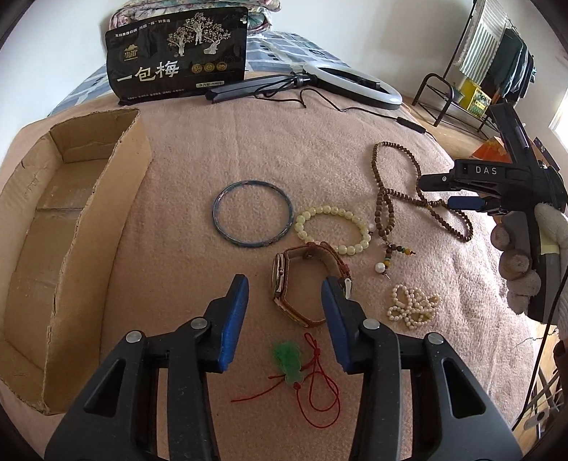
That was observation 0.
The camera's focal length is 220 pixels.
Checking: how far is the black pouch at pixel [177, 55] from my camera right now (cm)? Approximately 23.1 cm.
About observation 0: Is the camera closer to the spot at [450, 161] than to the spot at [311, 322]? No.
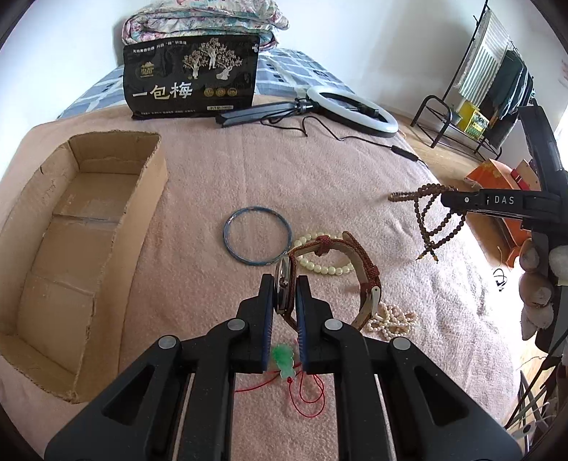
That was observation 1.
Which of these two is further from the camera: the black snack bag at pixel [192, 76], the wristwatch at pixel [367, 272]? The black snack bag is the more distant one.
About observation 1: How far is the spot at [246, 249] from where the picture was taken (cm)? 21.2 cm, roughly.
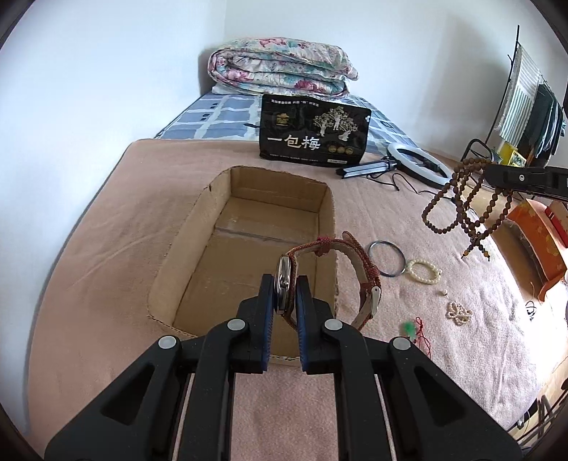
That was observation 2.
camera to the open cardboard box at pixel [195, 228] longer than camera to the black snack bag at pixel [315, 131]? No.
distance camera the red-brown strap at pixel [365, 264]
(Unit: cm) Estimated at 11.2 cm.
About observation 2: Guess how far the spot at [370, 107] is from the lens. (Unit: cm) Close to 114.6 cm.
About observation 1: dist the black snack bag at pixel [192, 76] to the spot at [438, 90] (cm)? I get 227.4 cm.
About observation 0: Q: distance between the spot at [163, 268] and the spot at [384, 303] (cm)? Looks like 17.4 cm.
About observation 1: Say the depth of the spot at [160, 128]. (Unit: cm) About 30.2 cm from the camera.
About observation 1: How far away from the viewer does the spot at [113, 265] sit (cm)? I'd estimate 11.9 cm.
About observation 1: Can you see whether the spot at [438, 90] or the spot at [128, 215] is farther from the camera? My answer is the spot at [438, 90].
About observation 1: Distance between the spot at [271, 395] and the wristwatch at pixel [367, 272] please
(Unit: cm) It comes to 12.3 cm.
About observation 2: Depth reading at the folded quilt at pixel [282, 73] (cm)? Somewhere near 88.6 cm.
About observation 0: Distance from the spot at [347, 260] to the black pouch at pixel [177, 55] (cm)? Around 36.4 cm.
